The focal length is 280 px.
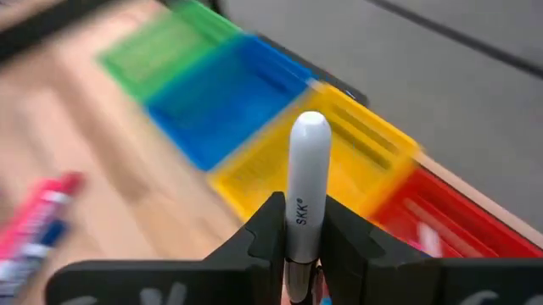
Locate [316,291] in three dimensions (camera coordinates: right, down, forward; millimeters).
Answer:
(15, 48, 95)

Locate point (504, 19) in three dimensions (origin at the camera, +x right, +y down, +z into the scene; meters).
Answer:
(1.305, -0.760, 1.539)

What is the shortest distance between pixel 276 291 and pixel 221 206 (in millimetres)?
230

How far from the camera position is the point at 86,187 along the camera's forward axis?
31.9 centimetres

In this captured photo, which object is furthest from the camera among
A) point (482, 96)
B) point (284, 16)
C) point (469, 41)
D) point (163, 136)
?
point (284, 16)

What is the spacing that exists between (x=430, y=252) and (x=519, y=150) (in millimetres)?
1308

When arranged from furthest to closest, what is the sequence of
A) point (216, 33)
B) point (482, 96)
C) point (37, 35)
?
point (482, 96), point (37, 35), point (216, 33)

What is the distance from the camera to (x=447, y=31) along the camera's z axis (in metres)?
1.543

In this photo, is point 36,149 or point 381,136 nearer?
point 381,136

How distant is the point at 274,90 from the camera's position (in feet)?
1.158

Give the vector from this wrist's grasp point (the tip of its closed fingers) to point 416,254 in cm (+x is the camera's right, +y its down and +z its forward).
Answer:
(2.1, 0.3, -5.0)

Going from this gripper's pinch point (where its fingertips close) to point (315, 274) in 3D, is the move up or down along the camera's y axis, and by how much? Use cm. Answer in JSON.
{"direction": "down", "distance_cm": 2.1}

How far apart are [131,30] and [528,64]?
1790mm

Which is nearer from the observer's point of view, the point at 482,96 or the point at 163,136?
the point at 163,136

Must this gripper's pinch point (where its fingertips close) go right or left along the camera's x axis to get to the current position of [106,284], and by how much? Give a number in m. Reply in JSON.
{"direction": "left", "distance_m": 0.033}

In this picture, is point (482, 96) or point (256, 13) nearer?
point (482, 96)

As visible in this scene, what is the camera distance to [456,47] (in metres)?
1.480

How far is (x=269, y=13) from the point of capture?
1.796 meters

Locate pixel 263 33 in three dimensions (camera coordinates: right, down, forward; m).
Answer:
(-0.058, -0.748, 1.706)

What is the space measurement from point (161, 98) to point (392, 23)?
67.89 inches

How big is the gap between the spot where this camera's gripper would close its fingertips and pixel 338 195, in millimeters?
180

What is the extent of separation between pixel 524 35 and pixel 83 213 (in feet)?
6.800

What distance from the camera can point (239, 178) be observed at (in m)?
0.270

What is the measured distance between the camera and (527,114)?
1241 mm

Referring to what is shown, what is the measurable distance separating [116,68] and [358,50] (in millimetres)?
1459

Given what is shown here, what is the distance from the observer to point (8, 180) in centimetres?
33.5

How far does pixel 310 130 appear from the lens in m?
0.072
